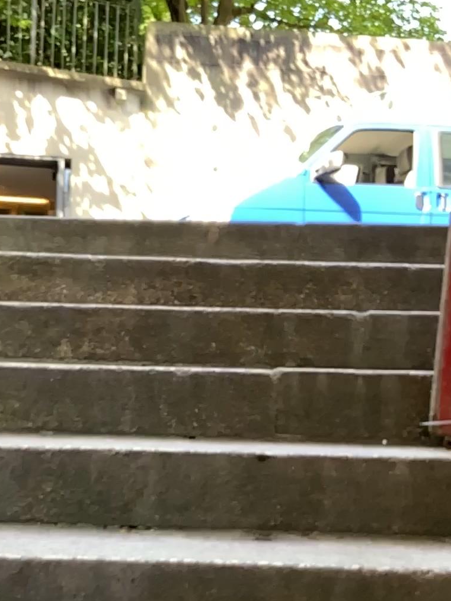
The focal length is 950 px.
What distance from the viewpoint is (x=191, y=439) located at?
87.7 inches

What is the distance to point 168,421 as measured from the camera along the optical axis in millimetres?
2248

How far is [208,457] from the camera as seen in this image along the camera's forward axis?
1975mm

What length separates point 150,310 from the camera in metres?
2.65

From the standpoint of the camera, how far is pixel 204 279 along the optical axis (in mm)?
2906

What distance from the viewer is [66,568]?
5.25 feet

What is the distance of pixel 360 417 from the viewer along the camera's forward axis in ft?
7.46

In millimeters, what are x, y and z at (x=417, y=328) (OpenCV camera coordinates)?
(519, 78, 2617)

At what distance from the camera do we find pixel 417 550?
1.77 metres

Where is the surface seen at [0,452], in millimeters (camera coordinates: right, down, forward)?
(-470, 316, 1946)

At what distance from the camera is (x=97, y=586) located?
1596 millimetres
